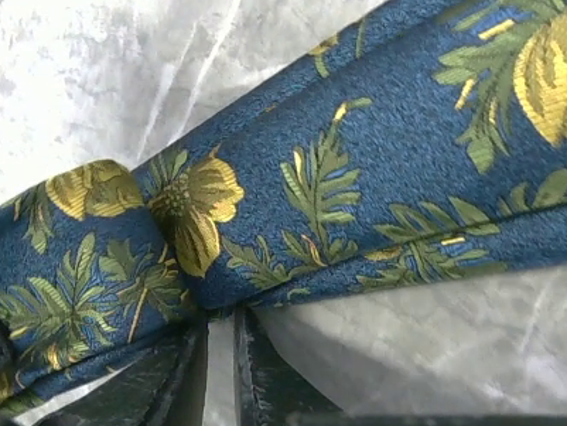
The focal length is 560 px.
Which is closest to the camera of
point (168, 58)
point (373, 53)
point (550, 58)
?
point (550, 58)

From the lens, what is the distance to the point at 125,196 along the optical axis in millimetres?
121

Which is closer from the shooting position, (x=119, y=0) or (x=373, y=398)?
(x=373, y=398)

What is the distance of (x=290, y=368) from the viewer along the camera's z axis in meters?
0.098

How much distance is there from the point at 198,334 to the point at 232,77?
66 millimetres

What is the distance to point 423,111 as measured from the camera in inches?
3.61

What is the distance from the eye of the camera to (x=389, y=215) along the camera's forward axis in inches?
3.94

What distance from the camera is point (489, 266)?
0.098 m

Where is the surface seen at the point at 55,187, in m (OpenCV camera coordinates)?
(-0.049, -0.005, 0.116)

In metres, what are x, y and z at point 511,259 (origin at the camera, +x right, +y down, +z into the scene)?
(0.038, 0.008, 0.095)

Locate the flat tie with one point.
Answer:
(371,186)

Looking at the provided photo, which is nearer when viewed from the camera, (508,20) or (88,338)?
(508,20)

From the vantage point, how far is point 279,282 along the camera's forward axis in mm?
123

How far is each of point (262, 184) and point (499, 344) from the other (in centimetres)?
5.5

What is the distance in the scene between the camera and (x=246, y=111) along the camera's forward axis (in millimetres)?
132

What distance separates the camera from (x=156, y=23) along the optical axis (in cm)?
16.4

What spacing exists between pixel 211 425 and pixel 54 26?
0.508 ft
